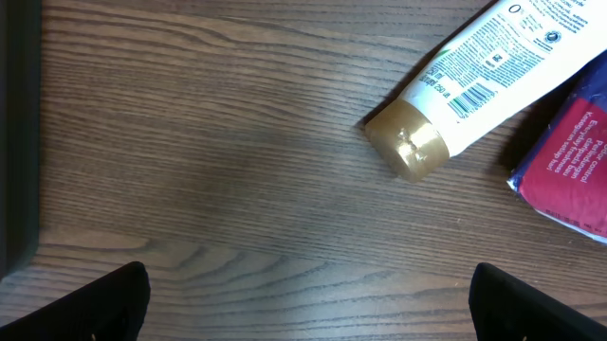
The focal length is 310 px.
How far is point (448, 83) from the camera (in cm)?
17.3
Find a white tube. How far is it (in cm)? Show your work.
Position in the image: (534, 39)
Endpoints: (460, 34), (518, 110)
Size in pixels = √((518 - 460)² + (110 - 34)²) = 96 px
Physical size ≈ 5.6 cm
Depth = focal length × physical size / size in pixels = 310 × 5.6 / 96 = 18.1 cm
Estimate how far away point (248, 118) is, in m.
0.217
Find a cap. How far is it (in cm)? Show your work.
Position in the image: (405, 138)
Endpoints: (382, 111), (432, 170)
Size in pixels = √((432 - 382)² + (170 - 111)²) = 77 px
Physical size ≈ 4.5 cm
Depth = focal length × physical size / size in pixels = 310 × 4.5 / 77 = 18.1 cm
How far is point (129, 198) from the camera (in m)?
0.229
